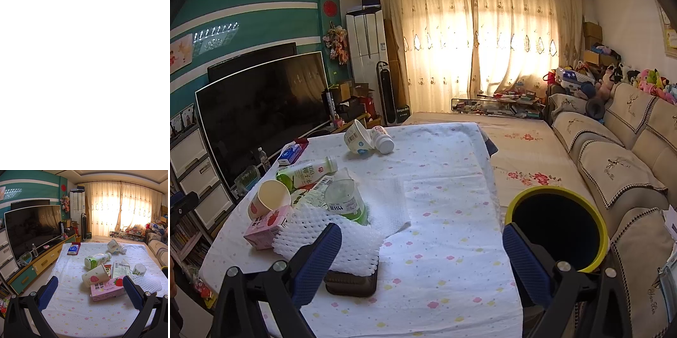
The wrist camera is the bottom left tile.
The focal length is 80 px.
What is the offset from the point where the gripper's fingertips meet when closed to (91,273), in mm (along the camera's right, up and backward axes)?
(16, -26, -123)

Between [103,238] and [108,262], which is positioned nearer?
[108,262]

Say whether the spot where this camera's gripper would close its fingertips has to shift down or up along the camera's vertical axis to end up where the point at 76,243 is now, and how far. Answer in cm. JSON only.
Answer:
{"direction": "up", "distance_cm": 10.9}

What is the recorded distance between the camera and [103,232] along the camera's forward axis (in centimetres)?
286.6

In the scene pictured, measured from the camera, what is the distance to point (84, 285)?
0.942 feet

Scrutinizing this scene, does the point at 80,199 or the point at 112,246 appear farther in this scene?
the point at 80,199

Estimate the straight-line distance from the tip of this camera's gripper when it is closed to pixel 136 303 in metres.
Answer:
0.087

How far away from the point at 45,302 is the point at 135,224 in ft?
10.161

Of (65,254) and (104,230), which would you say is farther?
(104,230)

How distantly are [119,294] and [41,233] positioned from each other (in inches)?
67.91

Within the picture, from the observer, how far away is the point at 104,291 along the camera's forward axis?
20.8 centimetres

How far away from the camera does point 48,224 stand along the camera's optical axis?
1599mm

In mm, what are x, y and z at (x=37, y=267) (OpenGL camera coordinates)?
(-791, -217, -1160)

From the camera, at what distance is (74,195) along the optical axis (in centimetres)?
204.4

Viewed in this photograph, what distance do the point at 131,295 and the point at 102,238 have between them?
2528mm

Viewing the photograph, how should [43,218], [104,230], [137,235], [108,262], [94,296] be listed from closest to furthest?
[94,296] → [108,262] → [43,218] → [137,235] → [104,230]

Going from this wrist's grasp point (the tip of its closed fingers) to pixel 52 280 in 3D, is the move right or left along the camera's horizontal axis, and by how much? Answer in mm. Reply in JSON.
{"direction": "left", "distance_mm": 50}

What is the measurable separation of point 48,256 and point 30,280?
577 mm

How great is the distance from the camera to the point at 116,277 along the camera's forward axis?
0.237 meters

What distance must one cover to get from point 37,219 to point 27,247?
0.591 m

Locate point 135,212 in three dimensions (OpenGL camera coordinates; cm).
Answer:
(176.6, 145.2, -205.7)

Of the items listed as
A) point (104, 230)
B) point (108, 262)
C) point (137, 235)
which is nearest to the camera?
point (108, 262)

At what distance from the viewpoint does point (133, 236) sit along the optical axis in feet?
7.296

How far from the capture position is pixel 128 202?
1.997 m

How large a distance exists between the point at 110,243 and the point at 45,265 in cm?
127.5

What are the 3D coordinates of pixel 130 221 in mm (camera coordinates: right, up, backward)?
(1635, 1159, -2312)

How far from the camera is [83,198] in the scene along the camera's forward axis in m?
2.174
